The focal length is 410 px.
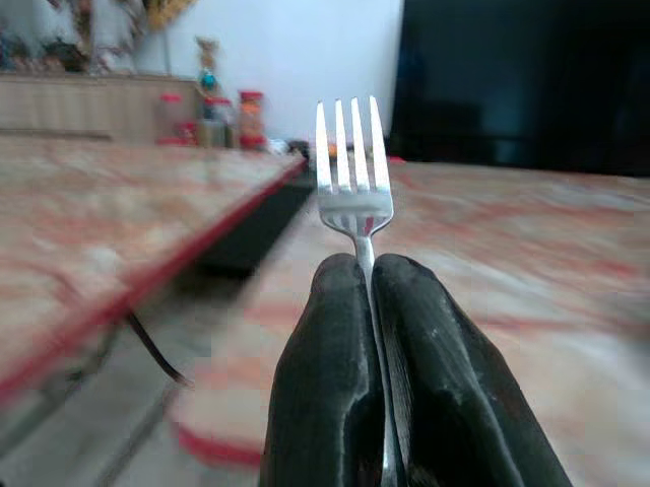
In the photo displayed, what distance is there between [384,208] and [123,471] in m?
1.163

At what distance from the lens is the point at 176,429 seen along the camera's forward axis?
0.217 meters

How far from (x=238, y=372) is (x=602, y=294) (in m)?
0.329

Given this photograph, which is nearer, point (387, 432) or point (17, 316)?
point (387, 432)

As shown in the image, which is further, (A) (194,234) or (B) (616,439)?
(A) (194,234)

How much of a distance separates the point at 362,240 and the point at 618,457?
0.190 meters

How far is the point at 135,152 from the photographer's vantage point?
0.954m

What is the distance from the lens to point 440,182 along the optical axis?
831 millimetres

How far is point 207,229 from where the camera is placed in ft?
1.653

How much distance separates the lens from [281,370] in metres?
0.066

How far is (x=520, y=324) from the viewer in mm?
318

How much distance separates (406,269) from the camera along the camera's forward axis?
8.4 cm

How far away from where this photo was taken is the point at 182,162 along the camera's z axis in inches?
34.77

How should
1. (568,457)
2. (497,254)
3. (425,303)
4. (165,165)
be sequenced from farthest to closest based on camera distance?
(165,165) → (497,254) → (568,457) → (425,303)

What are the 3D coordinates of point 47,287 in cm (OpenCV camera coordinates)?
(-22.7, 3.9, 33.8)

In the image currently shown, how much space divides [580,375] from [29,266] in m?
0.446

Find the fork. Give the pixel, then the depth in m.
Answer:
[355,203], 0.128 m

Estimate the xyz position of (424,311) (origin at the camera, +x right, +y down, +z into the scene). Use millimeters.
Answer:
(17, 12, 70)
